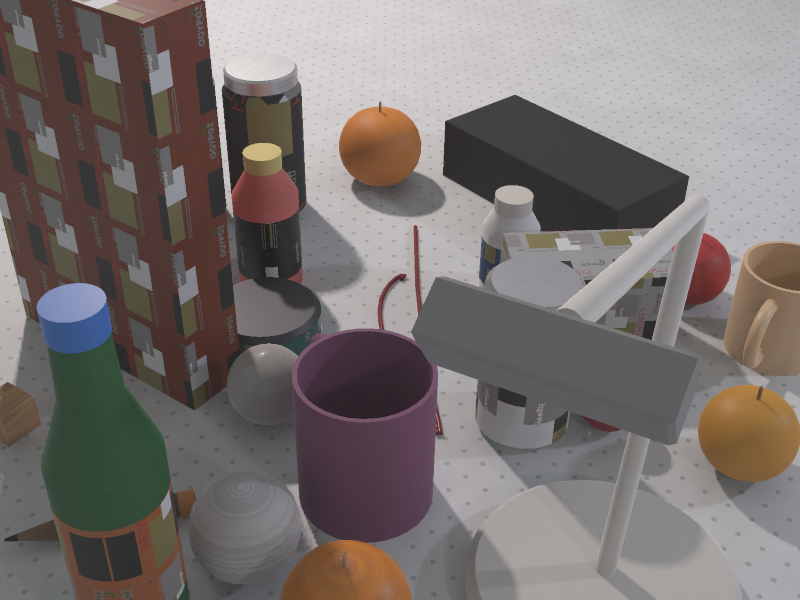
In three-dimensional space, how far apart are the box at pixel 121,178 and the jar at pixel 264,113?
24.5 cm

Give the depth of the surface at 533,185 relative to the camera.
94.0 cm

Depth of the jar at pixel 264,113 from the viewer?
89.0 cm

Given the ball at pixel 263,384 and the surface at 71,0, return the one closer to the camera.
the surface at 71,0

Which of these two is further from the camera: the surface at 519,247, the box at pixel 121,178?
the surface at 519,247

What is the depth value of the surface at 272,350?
72.0 cm

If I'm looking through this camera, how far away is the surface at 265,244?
83.6 cm

